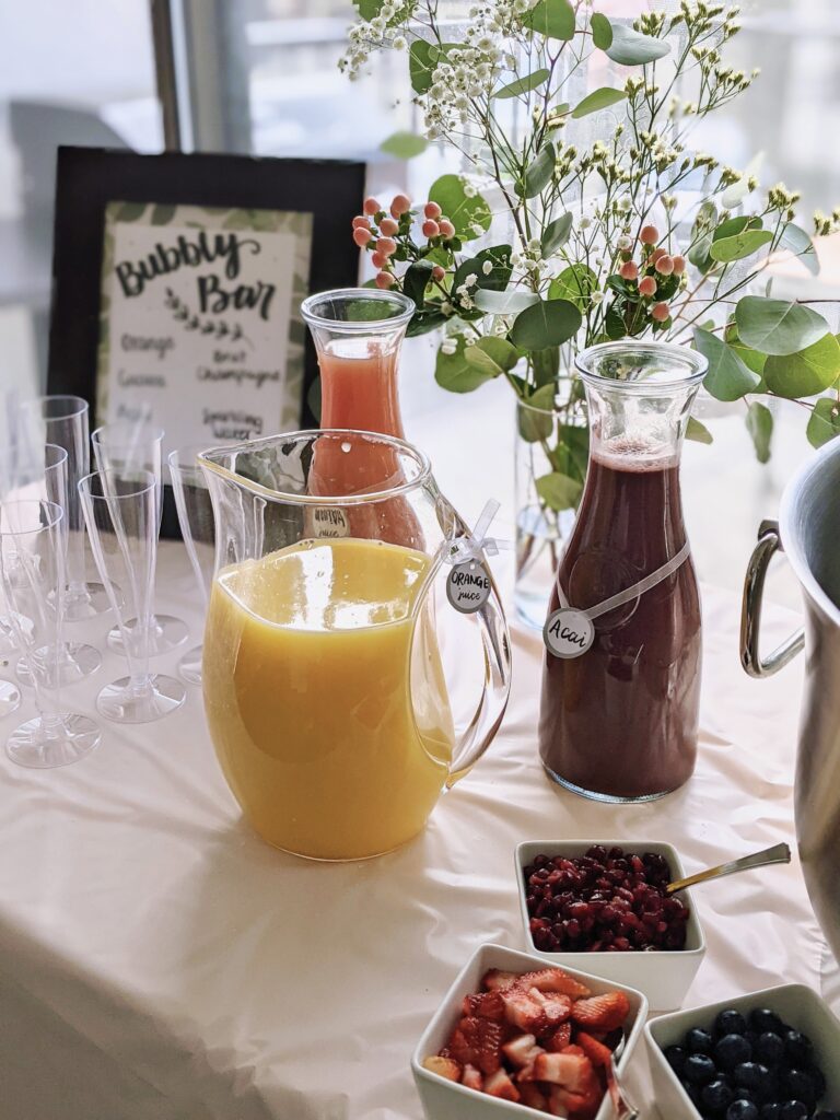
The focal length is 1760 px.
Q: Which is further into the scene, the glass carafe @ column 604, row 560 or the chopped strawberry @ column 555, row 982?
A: glass carafe
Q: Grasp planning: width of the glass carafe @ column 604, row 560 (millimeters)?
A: 78
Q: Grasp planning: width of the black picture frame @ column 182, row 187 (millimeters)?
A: 259
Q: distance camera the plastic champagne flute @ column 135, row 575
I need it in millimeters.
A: 1087
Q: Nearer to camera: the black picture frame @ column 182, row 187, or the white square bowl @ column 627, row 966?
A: white square bowl
